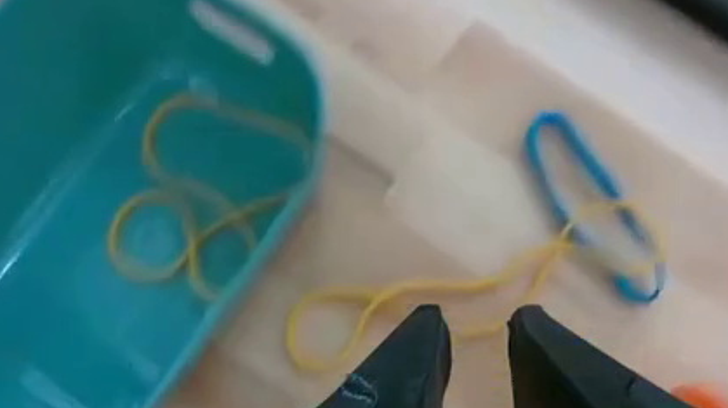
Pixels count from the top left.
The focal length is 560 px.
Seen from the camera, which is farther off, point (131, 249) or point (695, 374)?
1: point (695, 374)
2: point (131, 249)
2

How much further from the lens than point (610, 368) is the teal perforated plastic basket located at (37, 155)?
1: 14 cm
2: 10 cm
1

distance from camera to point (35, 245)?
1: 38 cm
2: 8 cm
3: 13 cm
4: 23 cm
4

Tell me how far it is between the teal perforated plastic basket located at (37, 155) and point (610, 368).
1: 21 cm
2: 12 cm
1

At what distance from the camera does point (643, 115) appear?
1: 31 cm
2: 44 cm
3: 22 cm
3

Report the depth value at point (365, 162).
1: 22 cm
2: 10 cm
1

